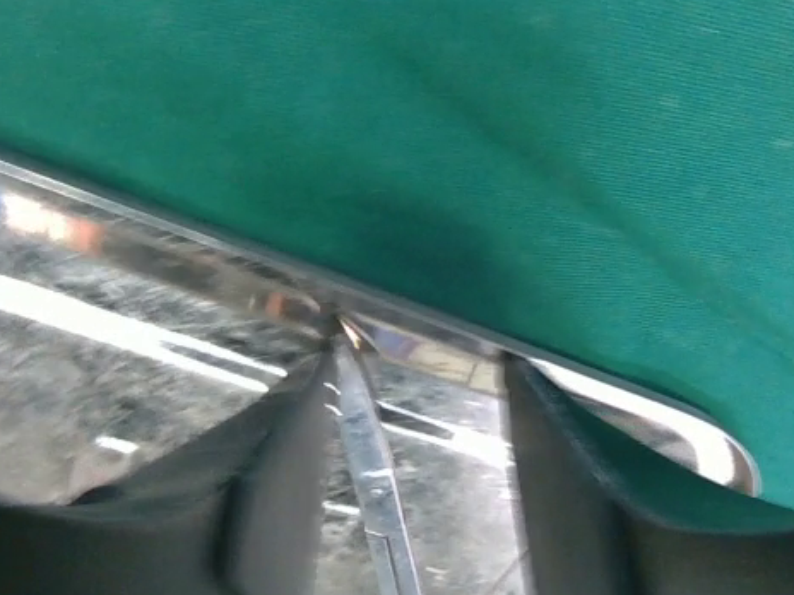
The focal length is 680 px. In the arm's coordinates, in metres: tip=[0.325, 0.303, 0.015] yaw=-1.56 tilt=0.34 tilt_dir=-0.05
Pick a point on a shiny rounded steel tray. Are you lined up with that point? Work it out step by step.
Shiny rounded steel tray: at (29, 300)
Going straight down, the gripper lands at: (416, 370)
Error right in the image ~ -0.080 m
Error up in the image ~ 0.019 m
Image right, in the arm's axes = (cos(yaw), sin(yaw)) = (cos(-1.56), sin(-1.56)) = (0.011, -1.000)
Image up, in the arm's axes = (-sin(yaw), cos(yaw)) = (1.000, 0.011)
Move = error right * image right + error up * image up = -0.080 * (0.011, -1.000) + 0.019 * (1.000, 0.011) = (0.018, 0.080) m
Goal = tip + move = (0.325, 0.303) + (0.018, 0.080) = (0.343, 0.383) m
Distance to move = sqrt(0.018**2 + 0.080**2) = 0.082 m
Lined up (within 0.02 m)? 0.082 >= 0.02, so no
